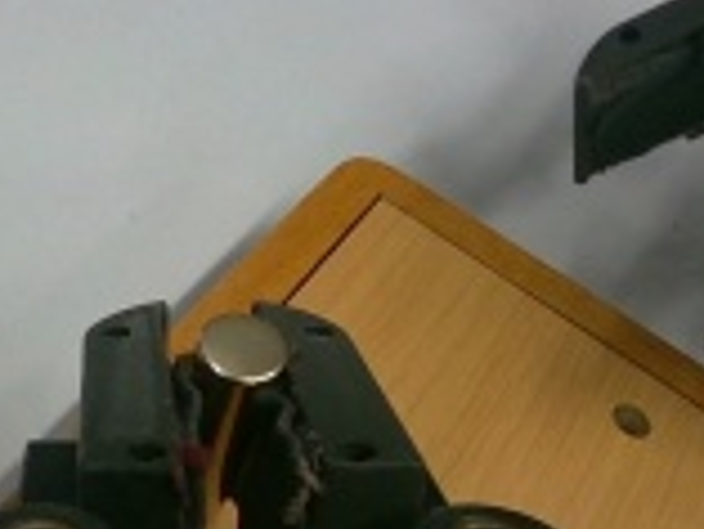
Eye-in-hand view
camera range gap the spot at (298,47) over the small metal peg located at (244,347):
13.7 centimeters
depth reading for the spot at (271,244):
14.5 centimeters
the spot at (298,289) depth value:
14.0 centimeters
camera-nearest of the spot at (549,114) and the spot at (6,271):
The spot at (6,271)
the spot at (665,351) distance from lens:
16.7 centimeters
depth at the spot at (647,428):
15.5 centimeters
